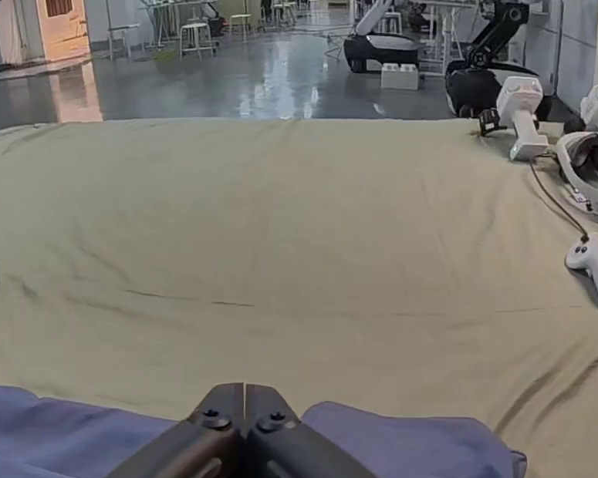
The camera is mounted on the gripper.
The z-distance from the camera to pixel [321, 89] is 364.0 cm.
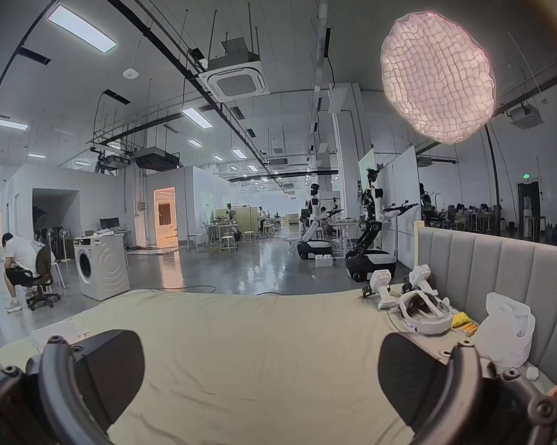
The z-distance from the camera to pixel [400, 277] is 253.5 cm.
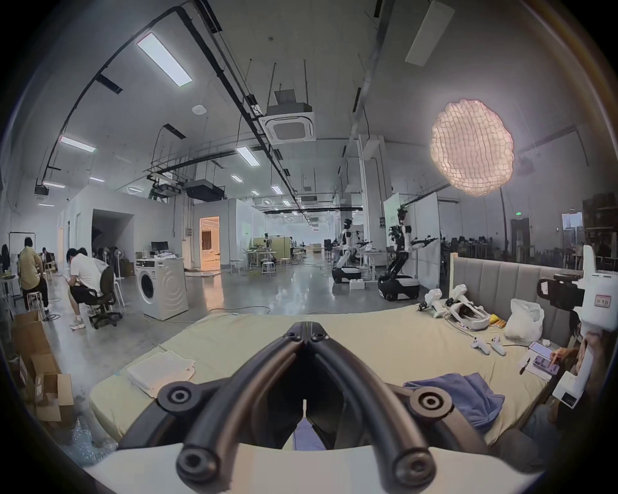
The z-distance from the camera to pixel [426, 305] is 109.3 cm.
